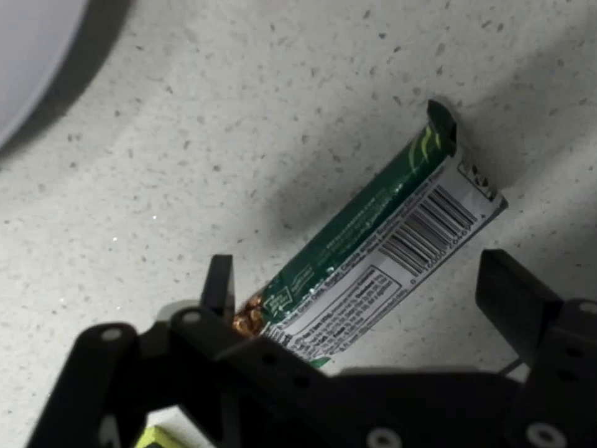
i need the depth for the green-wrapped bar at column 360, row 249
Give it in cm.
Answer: 17.1 cm
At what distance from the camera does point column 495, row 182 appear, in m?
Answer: 0.195 m
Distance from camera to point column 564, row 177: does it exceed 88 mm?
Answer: yes
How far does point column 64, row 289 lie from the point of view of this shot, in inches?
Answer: 7.0 in
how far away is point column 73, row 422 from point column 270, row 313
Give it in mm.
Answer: 112 mm
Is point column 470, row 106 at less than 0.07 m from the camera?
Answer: no
